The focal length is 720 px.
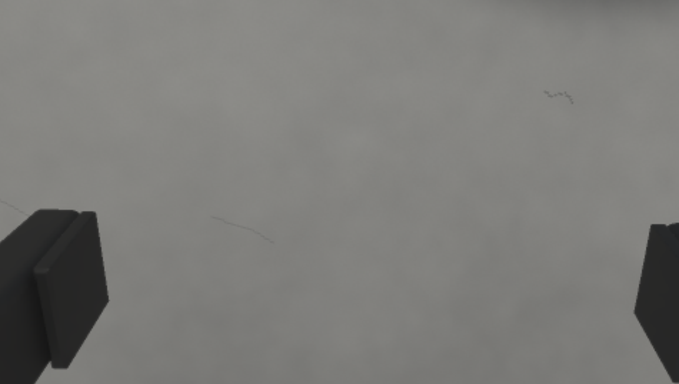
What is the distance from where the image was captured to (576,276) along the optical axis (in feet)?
0.802

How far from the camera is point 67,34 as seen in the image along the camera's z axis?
217 millimetres

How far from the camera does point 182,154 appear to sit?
0.780 feet

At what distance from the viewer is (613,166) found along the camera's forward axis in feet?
0.708

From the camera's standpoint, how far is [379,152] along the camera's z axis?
0.225 metres

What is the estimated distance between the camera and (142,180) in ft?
0.810

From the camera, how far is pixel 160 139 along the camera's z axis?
235 millimetres

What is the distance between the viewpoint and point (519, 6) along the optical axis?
0.624 feet
